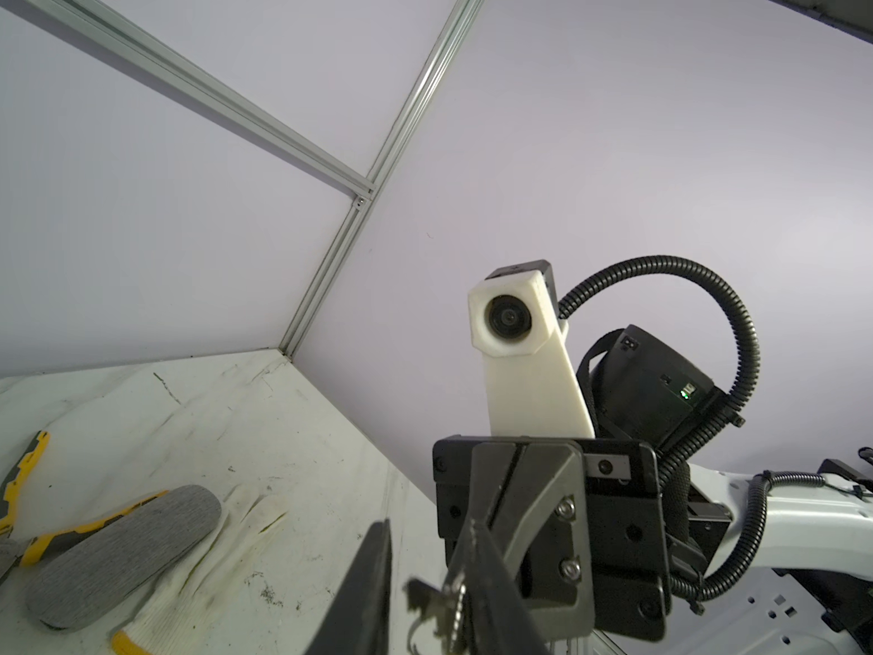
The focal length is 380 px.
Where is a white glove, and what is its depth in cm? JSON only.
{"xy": [157, 641], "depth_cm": 32.5}
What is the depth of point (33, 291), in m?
0.435
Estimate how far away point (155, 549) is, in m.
0.354
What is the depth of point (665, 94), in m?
0.609
